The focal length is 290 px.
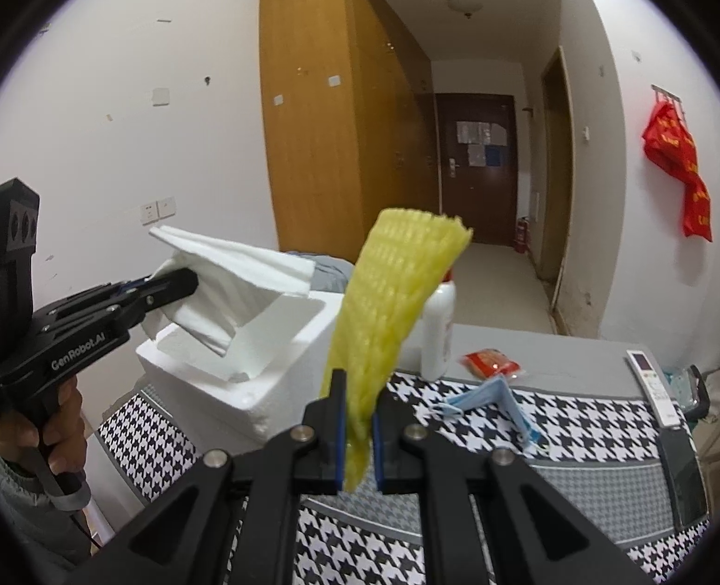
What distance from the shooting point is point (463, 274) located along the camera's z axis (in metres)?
2.71

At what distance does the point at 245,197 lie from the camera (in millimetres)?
1414

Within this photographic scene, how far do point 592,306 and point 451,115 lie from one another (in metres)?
3.03

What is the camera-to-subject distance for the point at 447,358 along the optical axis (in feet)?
1.29

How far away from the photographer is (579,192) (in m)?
1.33

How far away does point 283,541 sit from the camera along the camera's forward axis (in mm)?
39

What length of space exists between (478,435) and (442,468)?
29.4 centimetres

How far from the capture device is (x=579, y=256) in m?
1.38

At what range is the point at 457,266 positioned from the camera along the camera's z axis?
2.89 metres

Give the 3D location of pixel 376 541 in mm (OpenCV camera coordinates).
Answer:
(16, 232, 190)

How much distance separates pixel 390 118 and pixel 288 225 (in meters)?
1.00

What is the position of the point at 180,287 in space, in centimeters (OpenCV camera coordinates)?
(-11.5, -0.4, 15.7)

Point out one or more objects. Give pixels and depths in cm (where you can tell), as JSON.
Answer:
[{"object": "blue face mask", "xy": [491, 396], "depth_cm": 32.8}, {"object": "yellow foam net sleeve", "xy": [394, 304]}, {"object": "houndstooth worktop", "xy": [566, 434], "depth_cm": 25.8}, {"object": "open white foam box", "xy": [272, 360]}]

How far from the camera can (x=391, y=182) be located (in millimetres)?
1777

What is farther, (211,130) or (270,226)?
(270,226)

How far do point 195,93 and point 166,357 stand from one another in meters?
1.40

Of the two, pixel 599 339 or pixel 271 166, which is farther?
pixel 271 166

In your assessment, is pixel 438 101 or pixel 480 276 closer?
pixel 480 276
